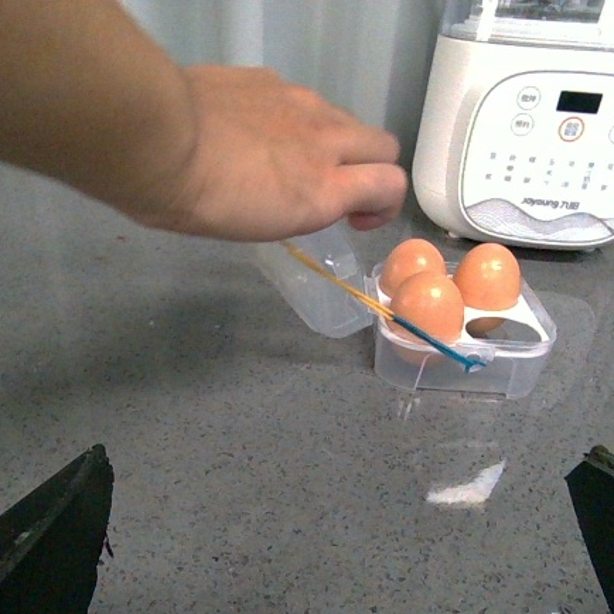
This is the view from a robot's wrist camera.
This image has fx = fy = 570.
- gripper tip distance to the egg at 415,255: 0.259 m.
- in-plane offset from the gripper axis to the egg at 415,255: 0.066 m to the right, 0.052 m down.
